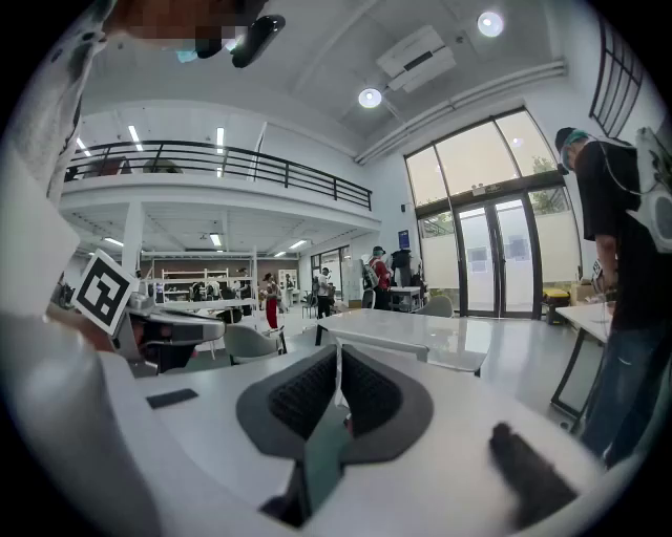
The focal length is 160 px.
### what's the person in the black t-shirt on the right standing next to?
a white table

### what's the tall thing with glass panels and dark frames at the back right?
it's a set of glass double doors with windows around it.

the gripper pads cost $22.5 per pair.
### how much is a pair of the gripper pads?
a pair of the gripper pads costs $22.5.

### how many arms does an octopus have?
eight arms

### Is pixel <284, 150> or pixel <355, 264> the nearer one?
pixel <284, 150>

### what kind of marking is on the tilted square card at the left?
it has a black and white square marker pattern, a bit like a simple qr code.

